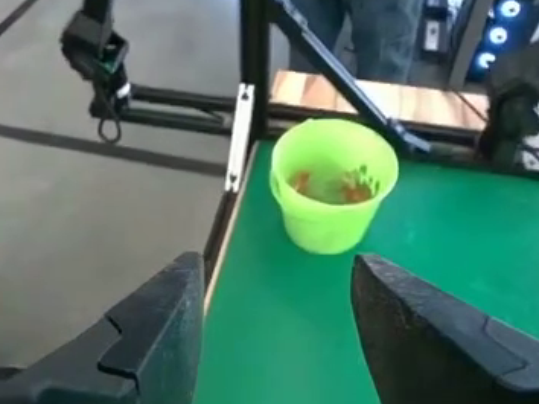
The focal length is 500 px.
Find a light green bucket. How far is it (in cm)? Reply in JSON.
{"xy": [329, 147], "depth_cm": 64.8}
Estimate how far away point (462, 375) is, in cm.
6.4
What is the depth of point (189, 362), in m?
0.089
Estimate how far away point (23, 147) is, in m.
2.030
